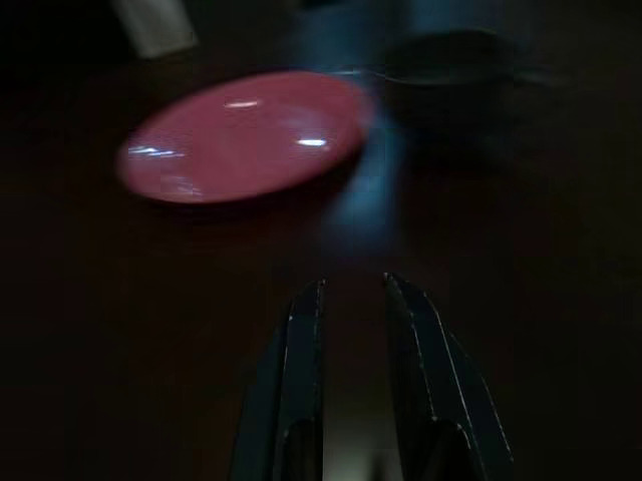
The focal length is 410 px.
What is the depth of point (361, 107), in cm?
32.6
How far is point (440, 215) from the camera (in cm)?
23.2
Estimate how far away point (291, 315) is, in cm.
8.6
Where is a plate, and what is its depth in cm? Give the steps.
Position in the image: (255, 135)
Opposite edges: (119, 173), (370, 104)
Size in the image = √((370 − 119)² + (173 − 104)²) = 260 px
Actual size ≈ 21.1 cm
Distance = focal length × actual size ÷ size in the image = 410 × 21.1 ÷ 260 = 33.3 cm
